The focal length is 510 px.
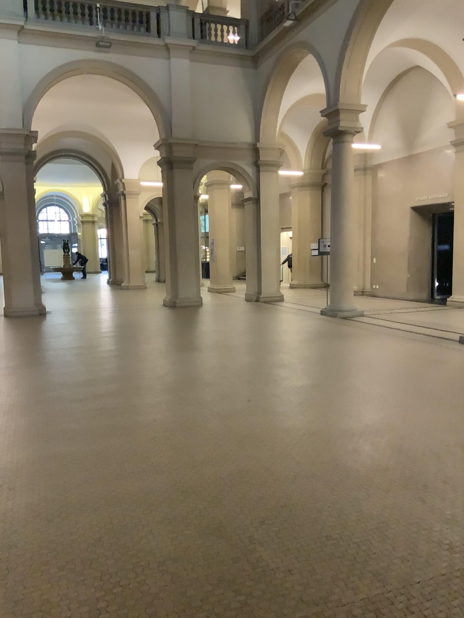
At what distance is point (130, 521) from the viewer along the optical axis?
2971 millimetres

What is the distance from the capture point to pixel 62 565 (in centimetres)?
258

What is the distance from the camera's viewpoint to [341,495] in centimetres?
324

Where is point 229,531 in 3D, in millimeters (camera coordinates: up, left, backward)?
(-1275, 8, -2852)

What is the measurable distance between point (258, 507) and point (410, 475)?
3.67 ft

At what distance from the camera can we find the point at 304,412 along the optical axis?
483 centimetres

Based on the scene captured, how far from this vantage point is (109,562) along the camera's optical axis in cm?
259

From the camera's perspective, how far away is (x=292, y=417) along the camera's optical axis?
4.71m

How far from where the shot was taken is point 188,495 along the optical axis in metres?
3.29

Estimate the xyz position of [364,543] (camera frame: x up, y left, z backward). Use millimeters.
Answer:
(-1273, -707, -2705)

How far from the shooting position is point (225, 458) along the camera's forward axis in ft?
12.6

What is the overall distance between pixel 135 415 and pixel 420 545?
286 cm

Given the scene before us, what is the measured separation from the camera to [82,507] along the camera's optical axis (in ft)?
10.3

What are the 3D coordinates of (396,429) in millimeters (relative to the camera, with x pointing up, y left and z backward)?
(-1078, -1396, -4328)
